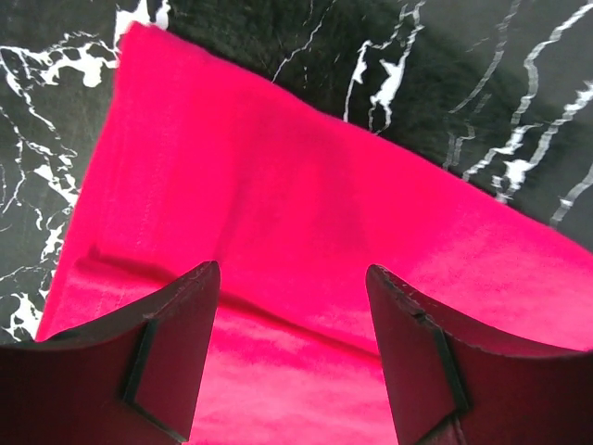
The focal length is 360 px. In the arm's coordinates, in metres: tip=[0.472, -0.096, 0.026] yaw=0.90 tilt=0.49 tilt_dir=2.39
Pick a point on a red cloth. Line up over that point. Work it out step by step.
Red cloth: at (217, 167)
Where the gripper would land: (292, 263)
Error right in the picture ≈ -0.029 m
Error up in the picture ≈ 0.042 m
Picture right, in the arm's axes = (cos(yaw), sin(yaw)) = (cos(0.90), sin(0.90)) = (0.622, 0.783)
Picture up, in the arm's axes = (-sin(yaw), cos(yaw)) = (-0.783, 0.622)
Move = error right × picture right + error up × picture up = -0.029 × (0.622, 0.783) + 0.042 × (-0.783, 0.622) = (-0.051, 0.003) m
New position = tip + move = (0.472, -0.096) + (-0.051, 0.003) = (0.421, -0.093) m
Distance to move = √((-0.051)² + 0.003²) = 0.051 m
Lined up before moving (within 0.02 m)? 0.051 ≥ 0.02, so no
